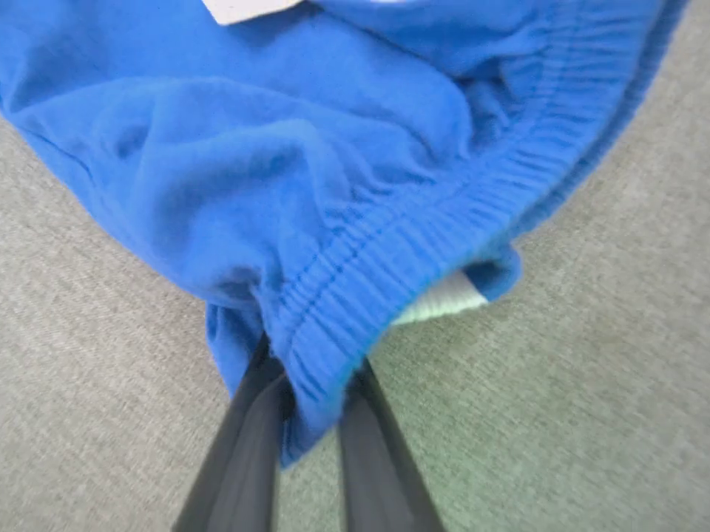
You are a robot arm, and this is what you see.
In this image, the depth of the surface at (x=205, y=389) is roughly 11.2 cm.
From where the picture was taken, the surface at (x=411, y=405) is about 11.3 cm away.
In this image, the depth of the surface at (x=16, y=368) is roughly 11.3 cm.
